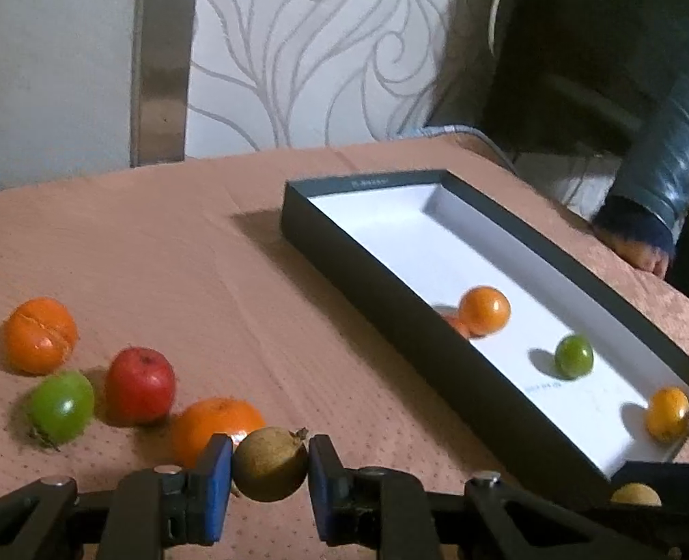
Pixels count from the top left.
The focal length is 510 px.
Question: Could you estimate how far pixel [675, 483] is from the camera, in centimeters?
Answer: 15.5 cm

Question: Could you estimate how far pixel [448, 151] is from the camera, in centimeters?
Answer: 67.3 cm

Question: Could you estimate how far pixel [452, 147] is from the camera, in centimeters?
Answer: 70.2 cm

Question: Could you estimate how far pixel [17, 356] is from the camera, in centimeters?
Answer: 20.7 cm

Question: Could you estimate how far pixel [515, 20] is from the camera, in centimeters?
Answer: 65.3 cm

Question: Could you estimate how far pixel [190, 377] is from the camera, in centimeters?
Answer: 24.5 cm

